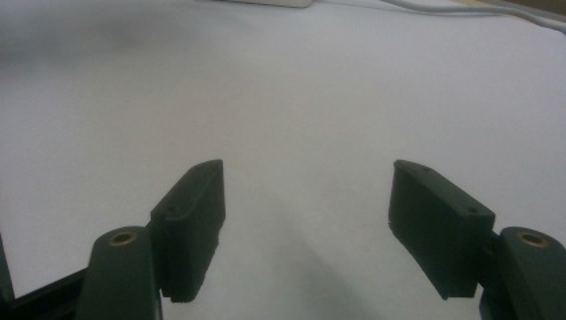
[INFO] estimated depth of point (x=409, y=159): 19.2 centimetres
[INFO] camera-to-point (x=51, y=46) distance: 29.9 centimetres
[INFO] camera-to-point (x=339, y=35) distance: 31.0 centimetres
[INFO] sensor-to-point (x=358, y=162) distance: 19.0 centimetres
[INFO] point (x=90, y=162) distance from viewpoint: 19.0 centimetres
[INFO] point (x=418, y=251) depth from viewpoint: 8.4 centimetres
